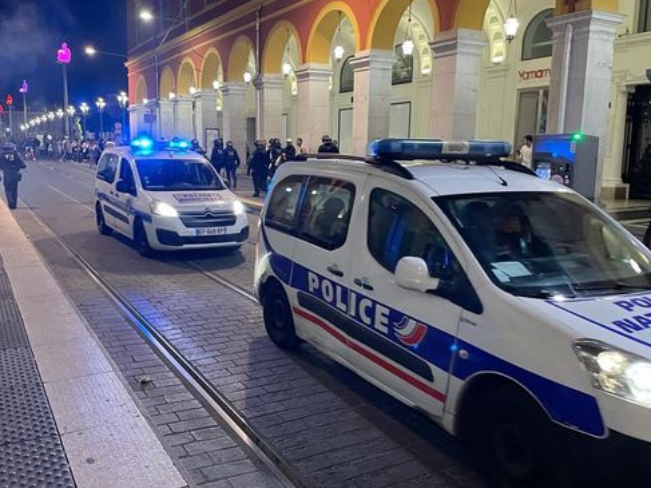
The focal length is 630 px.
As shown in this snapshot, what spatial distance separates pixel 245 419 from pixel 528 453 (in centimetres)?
193

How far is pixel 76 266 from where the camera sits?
931 cm

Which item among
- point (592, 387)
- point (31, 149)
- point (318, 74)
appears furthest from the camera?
point (31, 149)

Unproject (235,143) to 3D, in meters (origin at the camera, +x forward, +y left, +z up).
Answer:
(29.71, 4.26, 4.76)

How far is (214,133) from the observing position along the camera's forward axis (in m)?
31.2

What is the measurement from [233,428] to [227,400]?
0.48 m

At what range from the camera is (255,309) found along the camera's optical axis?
23.4 ft

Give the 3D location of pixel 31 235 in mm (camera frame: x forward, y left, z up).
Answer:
(12005, 5732, 157)

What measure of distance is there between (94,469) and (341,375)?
220cm

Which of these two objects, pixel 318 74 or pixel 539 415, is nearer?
pixel 539 415

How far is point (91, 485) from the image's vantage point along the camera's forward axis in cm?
339

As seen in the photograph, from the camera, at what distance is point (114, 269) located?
9.18 meters

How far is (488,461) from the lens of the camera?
346 centimetres

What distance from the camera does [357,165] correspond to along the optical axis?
15.9ft

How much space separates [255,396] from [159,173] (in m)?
6.74

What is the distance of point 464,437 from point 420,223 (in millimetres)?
1313

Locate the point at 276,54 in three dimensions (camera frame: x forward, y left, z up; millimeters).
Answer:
(26163, 2067, 7896)

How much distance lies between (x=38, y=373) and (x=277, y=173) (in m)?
2.75

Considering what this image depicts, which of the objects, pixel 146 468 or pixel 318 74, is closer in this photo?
pixel 146 468

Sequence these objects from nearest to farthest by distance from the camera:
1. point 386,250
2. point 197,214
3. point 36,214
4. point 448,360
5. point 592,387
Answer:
point 592,387 < point 448,360 < point 386,250 < point 197,214 < point 36,214

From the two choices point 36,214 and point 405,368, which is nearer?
point 405,368

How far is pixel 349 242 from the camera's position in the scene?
181 inches

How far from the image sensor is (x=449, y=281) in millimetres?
3650
